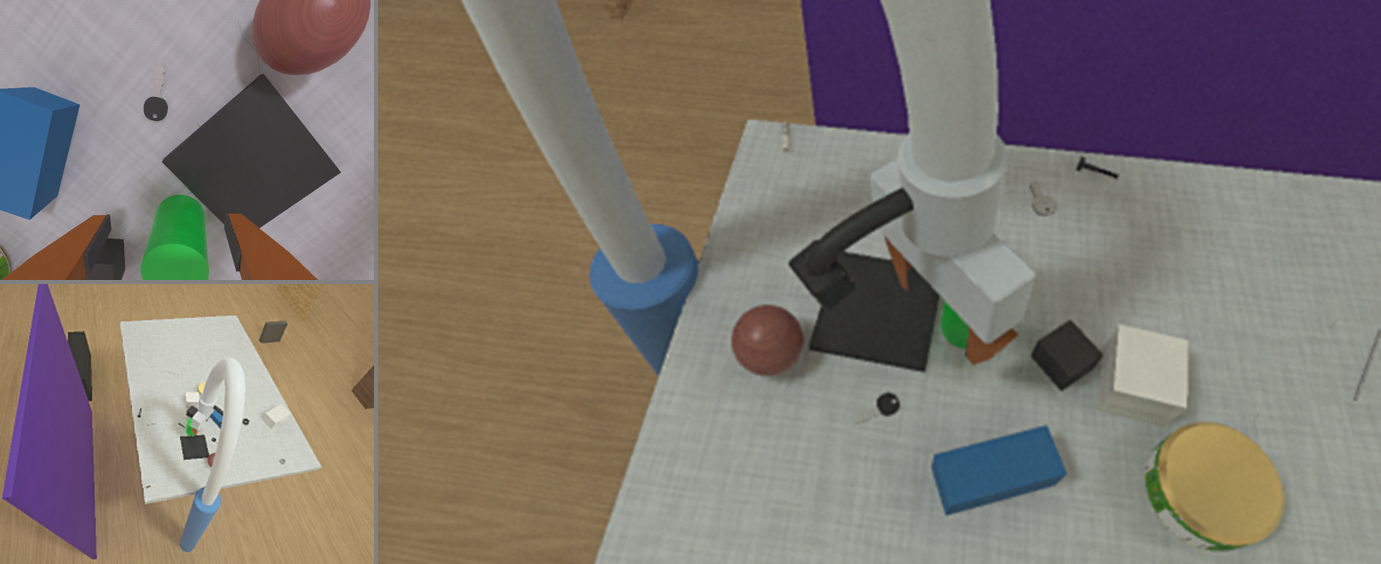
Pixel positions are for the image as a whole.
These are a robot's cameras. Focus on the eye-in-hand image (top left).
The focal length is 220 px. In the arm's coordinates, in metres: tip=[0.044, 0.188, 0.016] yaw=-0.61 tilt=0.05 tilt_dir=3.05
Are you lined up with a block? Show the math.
Block: at (109, 262)
Spot straight below the gripper: (175, 179)
Offset right in the picture ≈ -0.053 m
Offset up in the picture ≈ -0.062 m
Picture right, in the arm's axes = (cos(yaw), sin(yaw)) = (cos(-0.61), sin(-0.61)) = (0.820, -0.573)
Picture up, in the arm's axes = (-sin(yaw), cos(yaw)) = (0.573, 0.820)
Move = offset right × picture right + offset up × picture up = -0.053 × (0.820, -0.573) + (-0.062) × (0.573, 0.820) = (-0.079, -0.020) m
Goal = tip + move = (0.044, 0.188) + (-0.079, -0.020) = (-0.035, 0.168) m
Length of the move = √((-0.079)² + (-0.020)²) = 0.081 m
Lined up (within 0.02 m)? 0.081 ≥ 0.02, so no
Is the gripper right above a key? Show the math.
Key: at (156, 98)
Spot straight below the gripper: (175, 179)
Offset right in the picture ≈ -0.013 m
Offset up in the picture ≈ 0.068 m
Picture right, in the arm's axes = (cos(yaw), sin(yaw)) = (cos(-0.61), sin(-0.61)) = (0.820, -0.573)
Picture up, in the arm's axes = (-sin(yaw), cos(yaw)) = (0.573, 0.820)
Move = offset right × picture right + offset up × picture up = -0.013 × (0.820, -0.573) + 0.068 × (0.573, 0.820) = (0.028, 0.063) m
Goal = tip + move = (0.044, 0.188) + (0.028, 0.063) = (0.072, 0.251) m
Length of the move = √(0.028² + 0.063²) = 0.069 m
Lined up (within 0.02 m)? 0.069 ≥ 0.02, so no
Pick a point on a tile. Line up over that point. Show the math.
Tile: at (252, 158)
Spot straight below the gripper: (175, 179)
Offset right in the picture ≈ 0.060 m
Offset up in the picture ≈ 0.022 m
Picture right, in the arm's axes = (cos(yaw), sin(yaw)) = (cos(-0.61), sin(-0.61)) = (0.820, -0.573)
Picture up, in the arm's axes = (-sin(yaw), cos(yaw)) = (0.573, 0.820)
Move = offset right × picture right + offset up × picture up = 0.060 × (0.820, -0.573) + 0.022 × (0.573, 0.820) = (0.062, -0.016) m
Goal = tip + move = (0.044, 0.188) + (0.062, -0.016) = (0.106, 0.172) m
Length of the move = √(0.062² + (-0.016)²) = 0.064 m
Lined up before moving (within 0.02 m)? 0.064 ≥ 0.02, so no
